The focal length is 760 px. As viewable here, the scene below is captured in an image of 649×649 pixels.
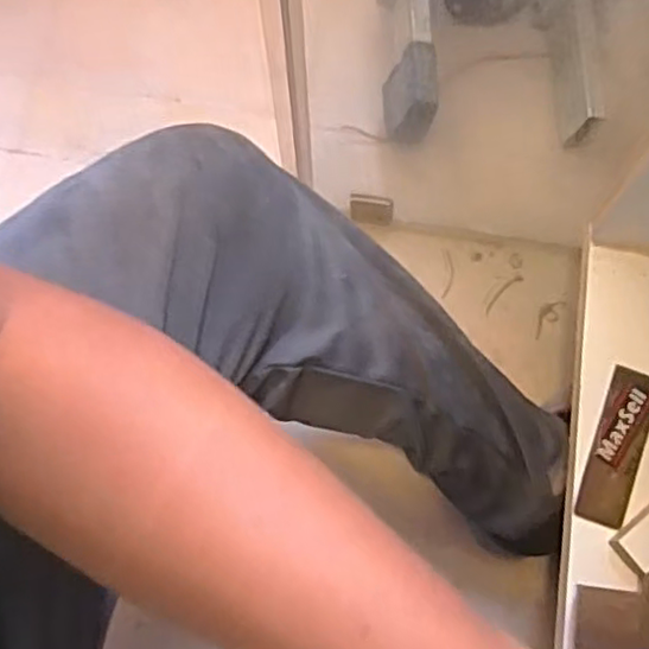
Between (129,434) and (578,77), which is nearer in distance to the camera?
(129,434)

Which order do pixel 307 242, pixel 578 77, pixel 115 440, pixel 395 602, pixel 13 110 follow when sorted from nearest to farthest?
1. pixel 395 602
2. pixel 115 440
3. pixel 307 242
4. pixel 578 77
5. pixel 13 110

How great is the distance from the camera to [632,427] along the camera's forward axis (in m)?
0.617

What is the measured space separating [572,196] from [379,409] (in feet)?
1.319

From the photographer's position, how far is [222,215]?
0.456 m

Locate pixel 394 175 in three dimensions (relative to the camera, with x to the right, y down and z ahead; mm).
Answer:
(82, -169, 888)

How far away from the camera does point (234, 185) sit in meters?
0.462

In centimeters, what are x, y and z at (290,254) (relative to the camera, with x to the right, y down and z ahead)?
(-2.1, -4.3, 48.8)

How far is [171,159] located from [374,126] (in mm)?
465

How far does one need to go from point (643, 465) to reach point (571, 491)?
0.064m

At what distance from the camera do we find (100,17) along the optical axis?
94.2 cm

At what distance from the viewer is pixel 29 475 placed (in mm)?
264

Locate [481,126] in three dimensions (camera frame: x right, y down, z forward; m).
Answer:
(0.178, -0.221, 0.870)

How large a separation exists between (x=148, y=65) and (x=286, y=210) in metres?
0.518

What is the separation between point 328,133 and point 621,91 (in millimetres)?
314

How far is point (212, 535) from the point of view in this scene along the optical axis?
250 millimetres

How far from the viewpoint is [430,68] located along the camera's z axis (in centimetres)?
79.8

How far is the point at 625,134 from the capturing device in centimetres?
79.6

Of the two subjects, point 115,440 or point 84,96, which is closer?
point 115,440

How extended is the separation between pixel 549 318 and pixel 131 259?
1.598 ft

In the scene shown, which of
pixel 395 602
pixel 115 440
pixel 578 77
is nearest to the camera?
pixel 395 602

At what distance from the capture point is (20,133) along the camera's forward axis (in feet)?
2.943

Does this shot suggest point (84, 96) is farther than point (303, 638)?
Yes
